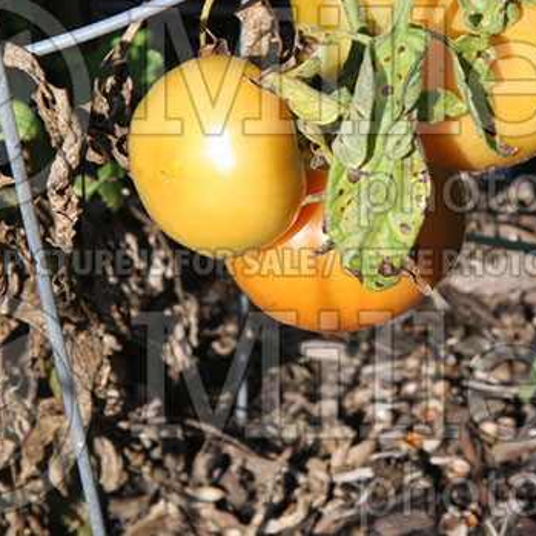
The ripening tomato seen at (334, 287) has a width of 9.0 centimeters.
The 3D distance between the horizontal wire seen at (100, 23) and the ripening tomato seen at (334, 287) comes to 14.1 centimeters.
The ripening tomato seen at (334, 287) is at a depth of 71.1 centimeters.
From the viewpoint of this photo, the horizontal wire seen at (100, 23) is 67.6 centimeters away.
